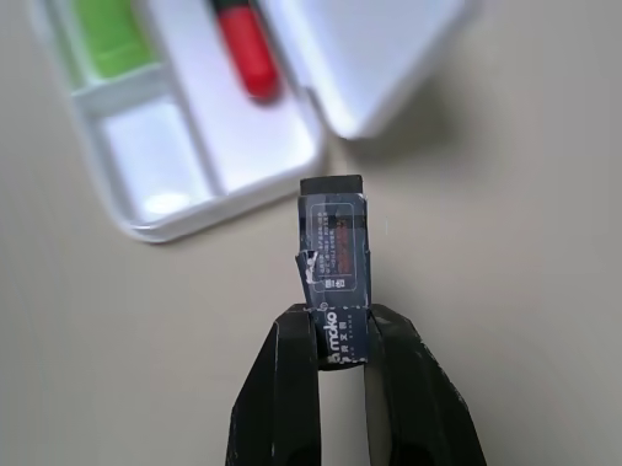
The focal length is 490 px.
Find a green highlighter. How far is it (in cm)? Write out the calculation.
Location: (117, 47)
Edges: (84, 42), (136, 23)
Size in pixels = √((136 − 84)² + (42 − 23)²) = 55 px
Actual size ≈ 2.3 cm
Depth = focal length × actual size / size in pixels = 490 × 2.3 / 55 = 20.5 cm
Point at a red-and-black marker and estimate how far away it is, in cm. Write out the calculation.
Location: (240, 26)
Edges: (231, 52), (264, 39)
Size in pixels = √((264 − 231)² + (52 − 39)²) = 35 px
Actual size ≈ 1.4 cm
Depth = focal length × actual size / size in pixels = 490 × 1.4 / 35 = 19.6 cm
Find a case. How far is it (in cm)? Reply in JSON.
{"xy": [186, 153], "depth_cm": 19.7}
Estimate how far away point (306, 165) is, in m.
0.19
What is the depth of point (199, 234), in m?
0.20
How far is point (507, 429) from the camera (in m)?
0.19
